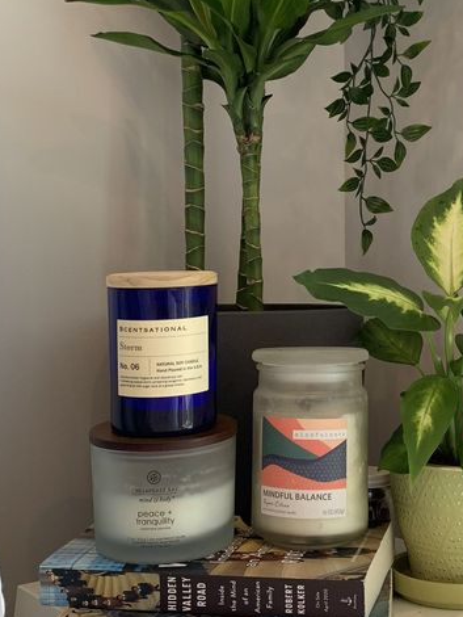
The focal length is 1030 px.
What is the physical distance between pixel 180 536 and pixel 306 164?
679 mm

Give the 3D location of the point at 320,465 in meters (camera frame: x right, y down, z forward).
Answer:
(0.08, 0.13, 0.89)

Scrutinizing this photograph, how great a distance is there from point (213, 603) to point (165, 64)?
70 cm

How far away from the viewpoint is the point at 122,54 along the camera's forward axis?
1.25 metres

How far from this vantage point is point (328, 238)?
56.7 inches

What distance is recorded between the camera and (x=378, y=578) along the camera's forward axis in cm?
88

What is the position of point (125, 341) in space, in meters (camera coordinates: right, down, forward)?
(-0.09, 0.03, 0.90)

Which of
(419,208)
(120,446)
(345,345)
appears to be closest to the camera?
(120,446)

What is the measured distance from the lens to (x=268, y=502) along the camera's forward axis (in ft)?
3.00

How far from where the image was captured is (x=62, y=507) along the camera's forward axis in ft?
4.05

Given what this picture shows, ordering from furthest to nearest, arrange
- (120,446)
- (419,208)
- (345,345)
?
1. (419,208)
2. (345,345)
3. (120,446)

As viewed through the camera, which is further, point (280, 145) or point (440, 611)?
point (280, 145)

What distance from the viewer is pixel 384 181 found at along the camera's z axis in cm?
137

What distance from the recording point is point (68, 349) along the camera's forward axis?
123 cm

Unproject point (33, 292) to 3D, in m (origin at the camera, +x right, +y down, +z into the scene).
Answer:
(-0.22, -0.02, 1.19)

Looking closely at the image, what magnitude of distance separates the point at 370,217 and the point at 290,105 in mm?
191

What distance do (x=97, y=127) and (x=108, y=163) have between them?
0.04m

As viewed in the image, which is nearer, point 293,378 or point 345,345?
point 293,378

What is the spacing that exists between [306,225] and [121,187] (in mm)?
290

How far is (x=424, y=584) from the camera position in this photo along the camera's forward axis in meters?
0.96

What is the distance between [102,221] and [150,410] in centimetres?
41

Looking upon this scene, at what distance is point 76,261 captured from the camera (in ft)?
4.02

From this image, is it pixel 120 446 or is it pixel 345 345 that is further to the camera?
pixel 345 345
